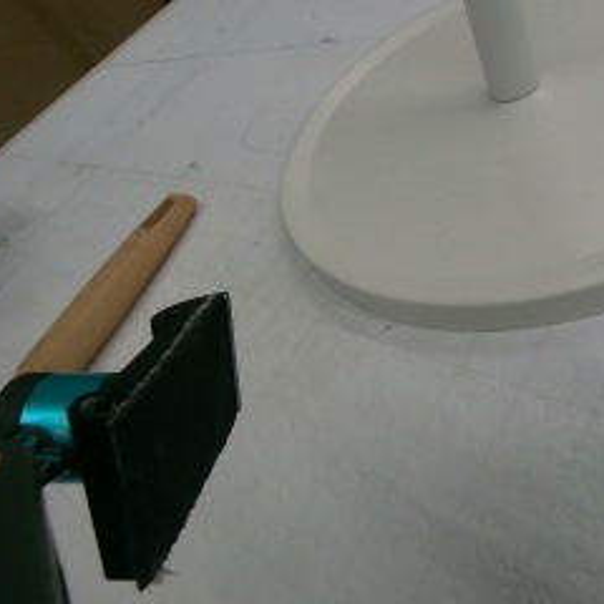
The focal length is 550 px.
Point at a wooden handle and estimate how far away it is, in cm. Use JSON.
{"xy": [86, 323], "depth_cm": 22.7}
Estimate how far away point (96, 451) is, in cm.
6.3
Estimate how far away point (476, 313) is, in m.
0.156
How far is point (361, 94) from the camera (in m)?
0.259
